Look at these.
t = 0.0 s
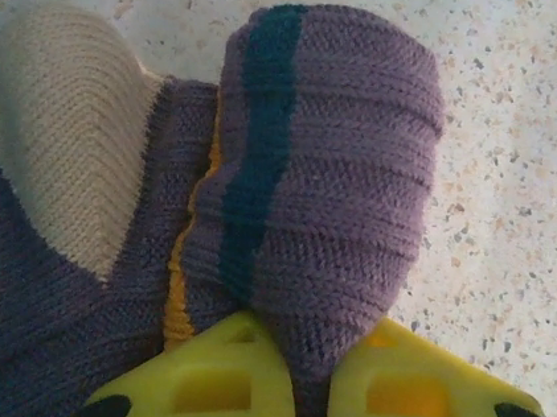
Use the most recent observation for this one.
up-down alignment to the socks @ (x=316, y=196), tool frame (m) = up: 0.033
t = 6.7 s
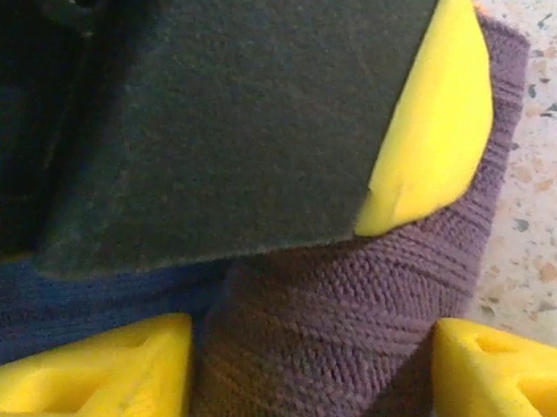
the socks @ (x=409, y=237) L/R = right
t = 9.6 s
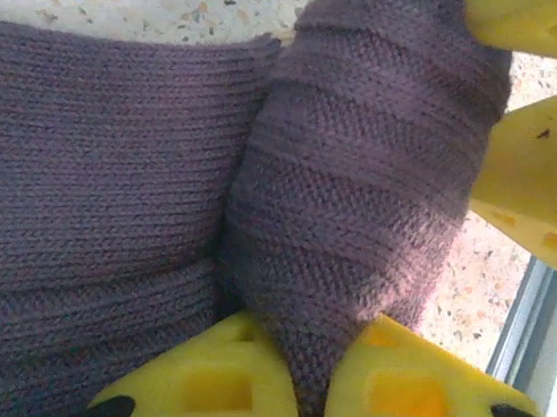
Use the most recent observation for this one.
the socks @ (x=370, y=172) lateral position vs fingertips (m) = right: 0.009
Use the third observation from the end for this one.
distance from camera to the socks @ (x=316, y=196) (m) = 0.076
